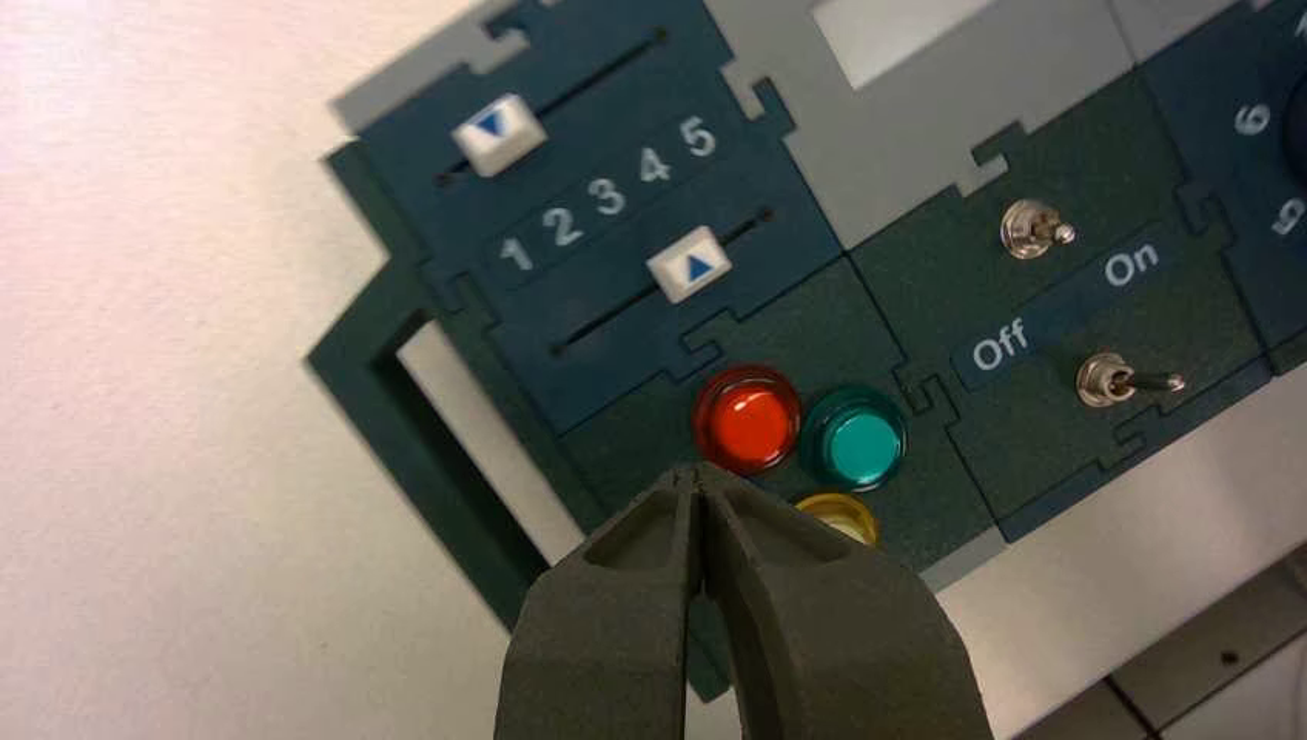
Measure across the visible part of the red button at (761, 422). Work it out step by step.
Physical size ≈ 3.1 cm
Endpoints: (694, 407), (799, 431)
Apparent size = √((799 - 694)² + (431 - 407)²) = 108 px
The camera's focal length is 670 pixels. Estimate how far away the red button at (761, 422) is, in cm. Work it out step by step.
Distance = focal length · physical size / apparent size = 670 · 3.1 / 108 = 19.2 cm
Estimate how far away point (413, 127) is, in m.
0.178
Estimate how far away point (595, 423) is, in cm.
19.5
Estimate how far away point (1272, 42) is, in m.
0.191
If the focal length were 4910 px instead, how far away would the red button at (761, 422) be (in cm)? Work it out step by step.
Distance = focal length · physical size / apparent size = 4910 · 3.1 / 108 = 140.9 cm
